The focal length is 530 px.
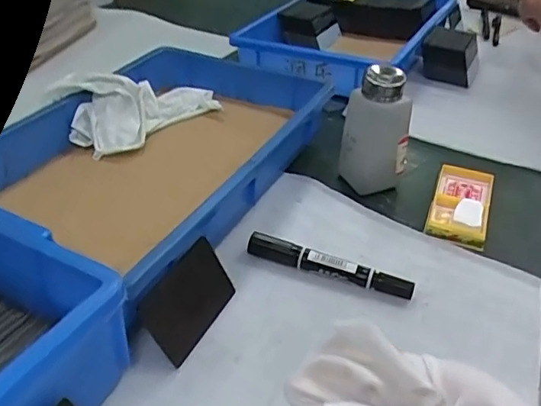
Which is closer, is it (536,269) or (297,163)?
(536,269)

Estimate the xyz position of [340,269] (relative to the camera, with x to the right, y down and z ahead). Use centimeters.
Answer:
(5.9, 5.5, 44.4)

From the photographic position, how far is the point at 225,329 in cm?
40.5

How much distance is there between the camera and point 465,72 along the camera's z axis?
73.9cm

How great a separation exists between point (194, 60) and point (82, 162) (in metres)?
0.20

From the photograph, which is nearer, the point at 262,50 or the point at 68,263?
the point at 68,263

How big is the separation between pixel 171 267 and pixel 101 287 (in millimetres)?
85

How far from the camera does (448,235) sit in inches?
19.72

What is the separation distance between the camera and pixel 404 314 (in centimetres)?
42.7

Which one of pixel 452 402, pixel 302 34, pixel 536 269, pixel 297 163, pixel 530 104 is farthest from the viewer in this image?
pixel 302 34

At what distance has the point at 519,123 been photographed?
705mm

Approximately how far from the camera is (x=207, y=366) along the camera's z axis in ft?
1.24

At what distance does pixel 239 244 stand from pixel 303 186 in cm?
9.9

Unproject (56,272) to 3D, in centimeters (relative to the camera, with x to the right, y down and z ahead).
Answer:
(-13.5, 4.4, 33.4)

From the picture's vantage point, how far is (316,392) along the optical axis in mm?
240

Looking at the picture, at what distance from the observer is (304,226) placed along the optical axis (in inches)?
19.81

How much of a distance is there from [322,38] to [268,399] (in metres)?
0.67

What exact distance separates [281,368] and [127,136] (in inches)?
11.40

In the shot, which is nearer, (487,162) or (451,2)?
(487,162)

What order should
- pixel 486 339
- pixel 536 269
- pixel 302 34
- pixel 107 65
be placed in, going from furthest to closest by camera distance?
pixel 107 65 > pixel 302 34 > pixel 536 269 > pixel 486 339

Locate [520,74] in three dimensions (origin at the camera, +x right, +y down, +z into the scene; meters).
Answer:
(0.368, -0.189, 0.779)

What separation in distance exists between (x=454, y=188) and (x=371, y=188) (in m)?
0.09

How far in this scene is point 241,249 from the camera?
1.548 feet
